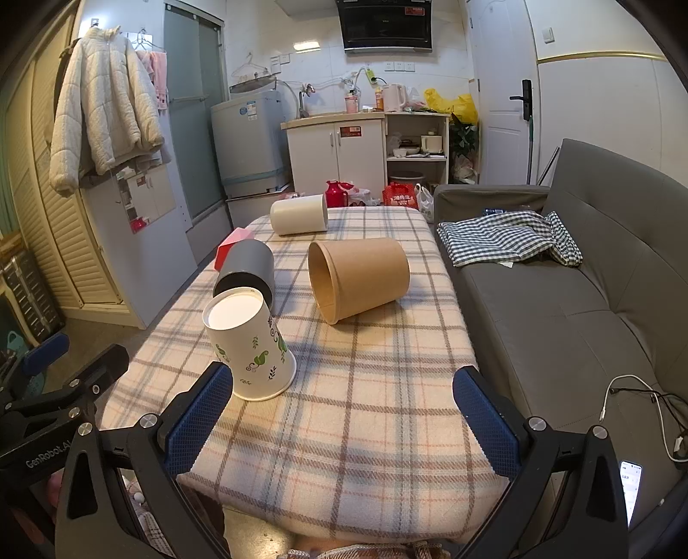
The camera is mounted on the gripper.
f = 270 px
How far off is point 441,165 from whoever took this picture? Answer in inches. Tell me briefly. It's roughly 72 inches from the lens.
Out of point 260,306 and the brown cup at 359,280, which is closer in? Tell me briefly. Point 260,306 is closest.
How far back from the lens is the table at 344,452? Answer in inches. Tell me briefly. Close to 7 inches.
Find the real distance, not the image one, between the table at 344,452 and point 260,306. Answer in inches. Tell me briefly. That's roughly 5 inches.
How much farther away does point 443,129 sit than point 410,354? Answer in inches. Tell me briefly. 56 inches behind.
which is nearer, point 226,109 or point 400,456
Tell me briefly. Closer: point 400,456
Depth reading at point 241,282? Answer in inches. Tell me briefly. Roughly 12 inches.
Measure how far the brown cup at 359,280 and point 410,354 are from each other. Answer in inches. Tell me briefly. Roughly 3 inches.
